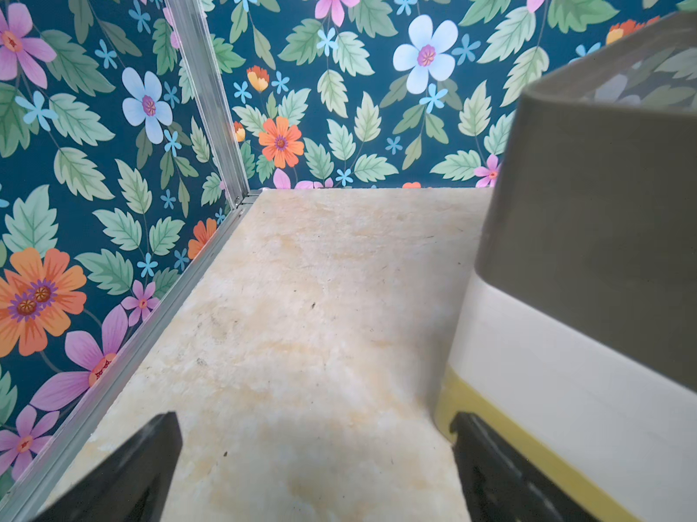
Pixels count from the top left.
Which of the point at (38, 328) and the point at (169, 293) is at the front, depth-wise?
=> It's the point at (38, 328).
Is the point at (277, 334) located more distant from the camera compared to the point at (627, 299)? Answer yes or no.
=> Yes
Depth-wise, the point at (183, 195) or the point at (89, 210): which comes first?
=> That's the point at (89, 210).
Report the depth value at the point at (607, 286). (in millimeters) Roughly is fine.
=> The camera is 103 mm from the point at (607, 286).
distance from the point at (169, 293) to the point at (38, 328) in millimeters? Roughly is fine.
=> Around 153 mm, point to point.
